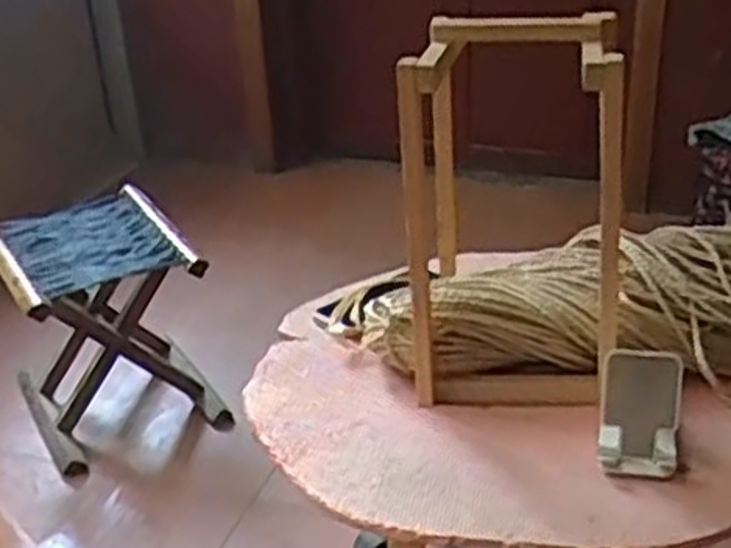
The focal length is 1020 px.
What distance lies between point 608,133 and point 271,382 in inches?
16.01

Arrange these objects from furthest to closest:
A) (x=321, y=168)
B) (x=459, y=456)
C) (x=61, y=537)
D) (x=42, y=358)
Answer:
(x=321, y=168) > (x=42, y=358) > (x=61, y=537) > (x=459, y=456)

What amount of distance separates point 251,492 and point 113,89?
1.14 meters

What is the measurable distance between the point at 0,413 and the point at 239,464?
1.360 ft

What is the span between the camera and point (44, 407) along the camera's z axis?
1.61 metres

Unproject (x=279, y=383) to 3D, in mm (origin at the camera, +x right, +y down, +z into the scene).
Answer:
(-84, 108, 1014)

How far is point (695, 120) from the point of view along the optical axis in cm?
195.8

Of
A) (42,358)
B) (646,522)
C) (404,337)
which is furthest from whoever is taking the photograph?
(42,358)

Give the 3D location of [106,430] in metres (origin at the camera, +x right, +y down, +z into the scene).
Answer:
(-0.400, 0.244, 1.618)

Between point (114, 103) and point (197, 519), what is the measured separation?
119.4 centimetres

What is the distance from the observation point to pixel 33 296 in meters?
1.39

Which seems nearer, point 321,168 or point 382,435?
point 382,435

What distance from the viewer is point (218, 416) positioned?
1.56 m

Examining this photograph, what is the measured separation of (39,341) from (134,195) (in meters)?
0.34

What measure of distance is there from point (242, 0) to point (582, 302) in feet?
4.34

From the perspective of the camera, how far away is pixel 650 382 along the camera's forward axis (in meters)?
0.83

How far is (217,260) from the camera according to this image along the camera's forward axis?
236.3 cm

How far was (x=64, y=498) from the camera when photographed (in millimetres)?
1485

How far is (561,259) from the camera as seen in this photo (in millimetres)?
1020

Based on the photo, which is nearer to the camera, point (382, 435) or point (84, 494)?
point (382, 435)

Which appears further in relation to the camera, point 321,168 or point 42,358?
point 321,168

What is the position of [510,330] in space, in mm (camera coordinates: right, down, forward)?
(136, 53, 954)

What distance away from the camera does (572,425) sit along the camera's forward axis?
914mm
